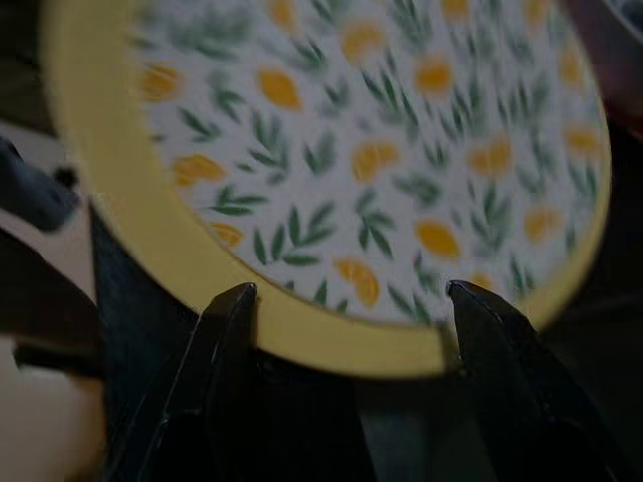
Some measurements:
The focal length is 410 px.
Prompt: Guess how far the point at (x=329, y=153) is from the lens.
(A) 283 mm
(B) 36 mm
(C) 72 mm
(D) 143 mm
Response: D

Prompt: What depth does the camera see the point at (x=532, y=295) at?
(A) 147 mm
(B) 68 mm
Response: A

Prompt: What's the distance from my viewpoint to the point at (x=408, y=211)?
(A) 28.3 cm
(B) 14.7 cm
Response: B

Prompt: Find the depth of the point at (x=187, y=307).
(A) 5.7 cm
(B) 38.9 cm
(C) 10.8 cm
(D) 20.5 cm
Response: C

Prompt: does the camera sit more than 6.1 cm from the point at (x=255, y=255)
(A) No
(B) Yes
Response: B

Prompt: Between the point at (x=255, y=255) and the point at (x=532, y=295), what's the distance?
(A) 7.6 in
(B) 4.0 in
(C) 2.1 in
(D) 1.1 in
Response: B

